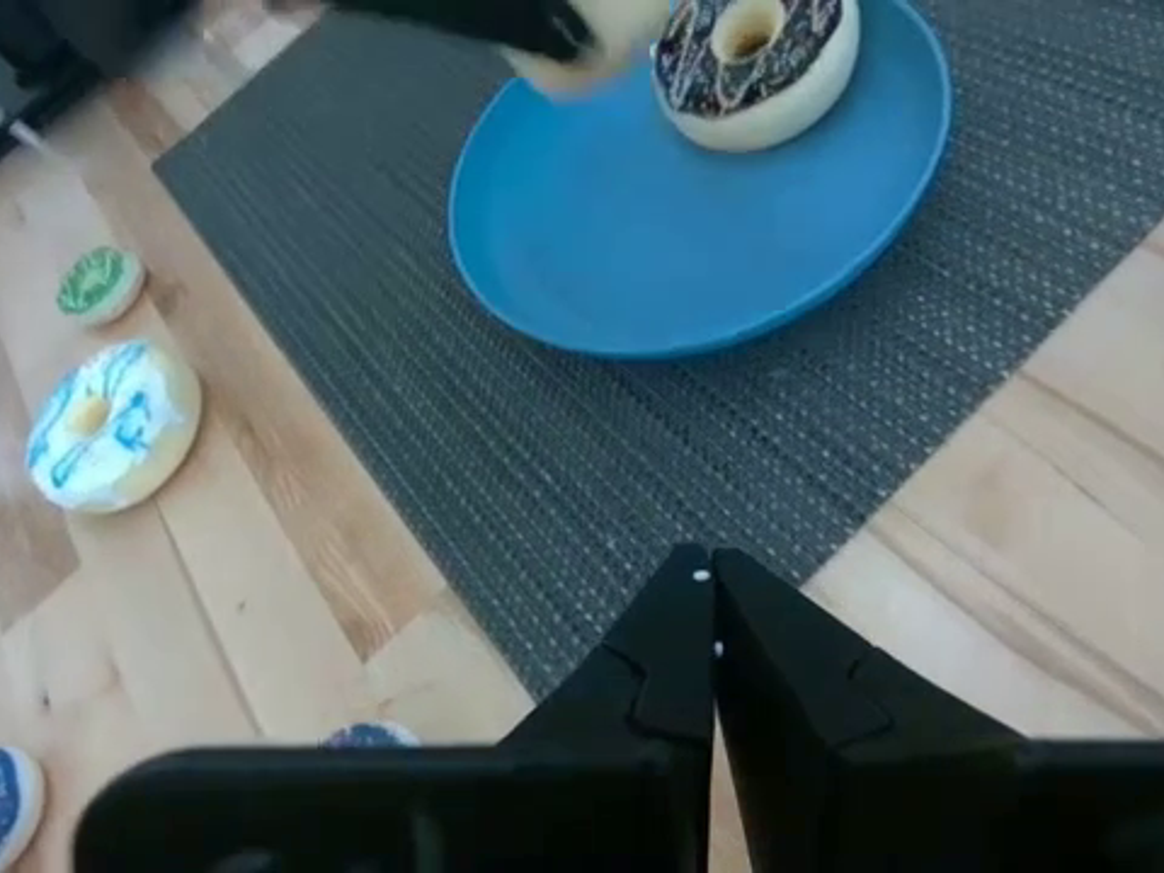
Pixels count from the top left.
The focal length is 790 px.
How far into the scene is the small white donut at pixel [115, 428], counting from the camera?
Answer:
13.6 in
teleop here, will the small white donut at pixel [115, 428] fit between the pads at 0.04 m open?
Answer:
no
